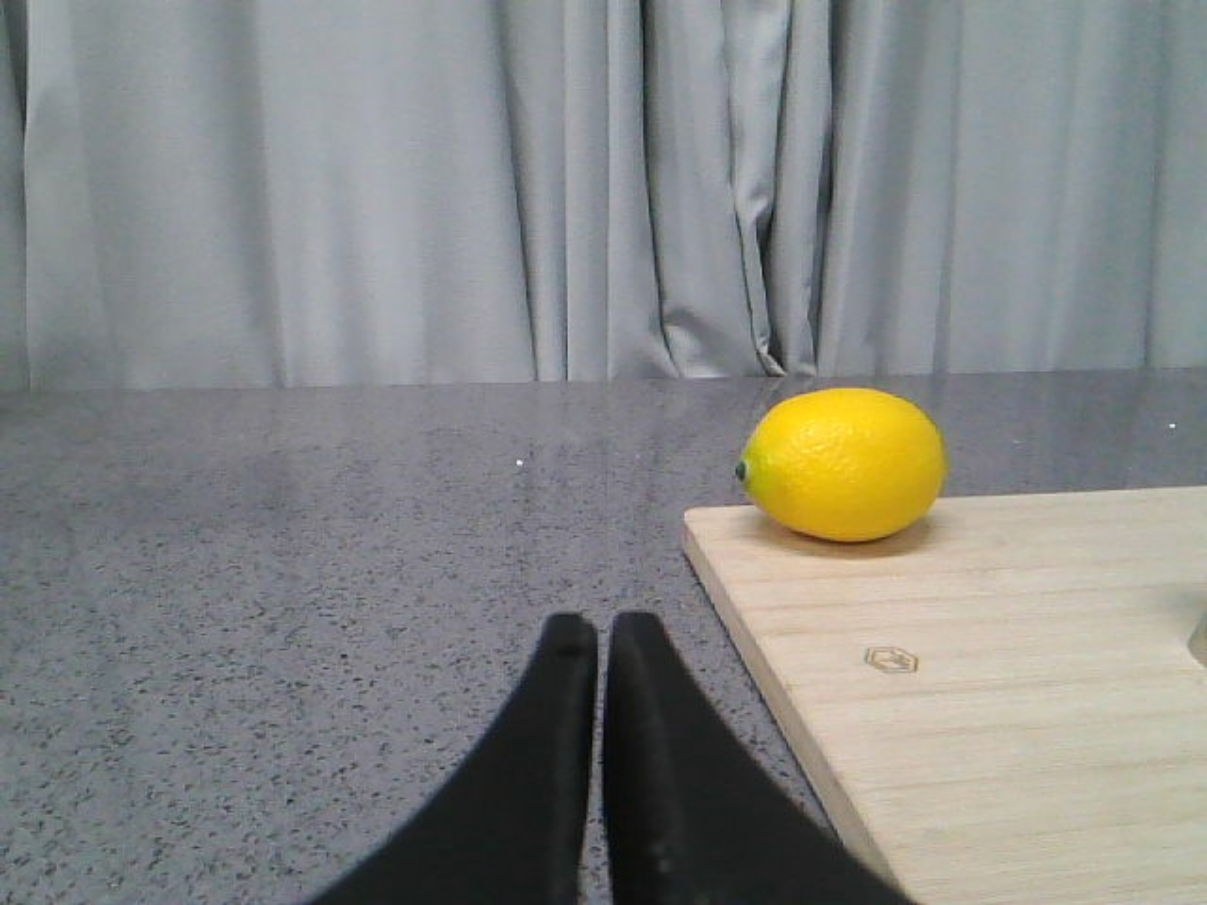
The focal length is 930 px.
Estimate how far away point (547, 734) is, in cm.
8.4
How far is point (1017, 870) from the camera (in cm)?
21.9
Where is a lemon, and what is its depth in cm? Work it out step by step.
Pixel: (843, 462)
Edge pixels: (738, 464), (945, 464)
Apparent span = 945 − 738 = 207 px
Real span ≈ 8.5 cm
Depth = focal length × real span / apparent span = 930 × 8.5 / 207 = 38.2 cm
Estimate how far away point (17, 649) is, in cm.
34.9
